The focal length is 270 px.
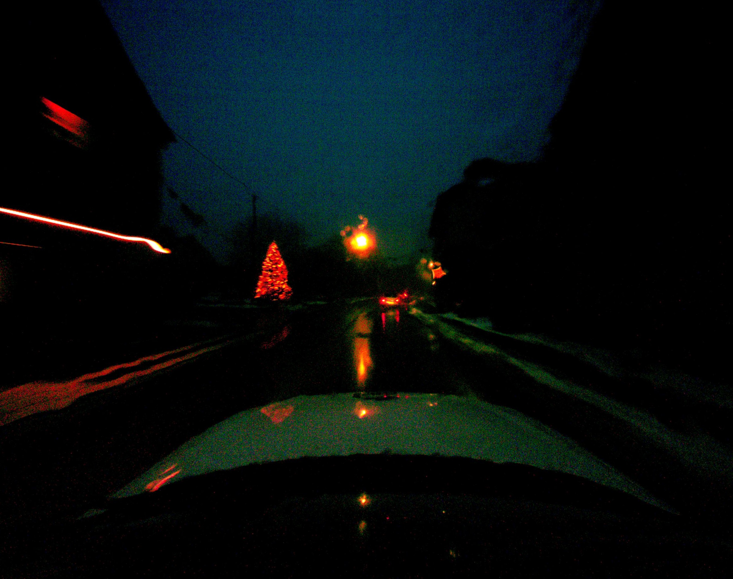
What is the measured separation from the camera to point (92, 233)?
4.82 m

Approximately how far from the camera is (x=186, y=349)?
608 centimetres

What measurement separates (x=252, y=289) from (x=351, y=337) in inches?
771

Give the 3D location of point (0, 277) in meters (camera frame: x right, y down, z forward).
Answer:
(-5.97, -0.17, 4.41)

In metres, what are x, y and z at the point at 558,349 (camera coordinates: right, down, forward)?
(4.26, 1.37, 6.25)

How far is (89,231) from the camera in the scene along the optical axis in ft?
15.2

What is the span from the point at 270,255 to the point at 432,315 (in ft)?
47.0

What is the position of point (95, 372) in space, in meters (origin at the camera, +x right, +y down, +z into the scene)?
(-4.64, 1.40, 4.61)

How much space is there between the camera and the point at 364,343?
7.66m

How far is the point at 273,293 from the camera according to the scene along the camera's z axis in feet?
72.1

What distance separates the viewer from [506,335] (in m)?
8.29

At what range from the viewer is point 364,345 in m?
7.42

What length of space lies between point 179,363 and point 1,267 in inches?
118

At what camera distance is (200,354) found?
602cm

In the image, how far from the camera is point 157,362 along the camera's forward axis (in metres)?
5.26
